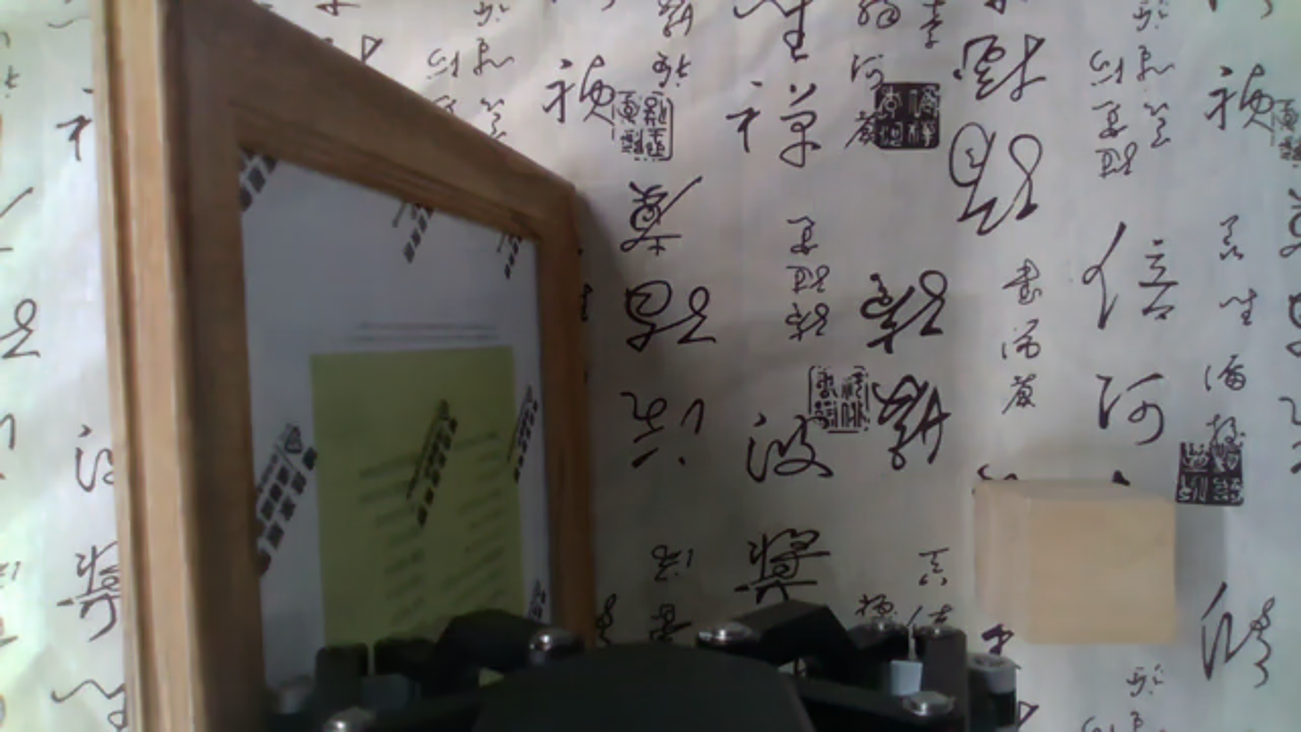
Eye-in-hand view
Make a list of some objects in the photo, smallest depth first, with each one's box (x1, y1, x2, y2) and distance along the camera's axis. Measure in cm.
- wooden picture frame: [96, 0, 596, 732]; 16.5 cm
- light wooden block: [974, 480, 1177, 645]; 36.5 cm

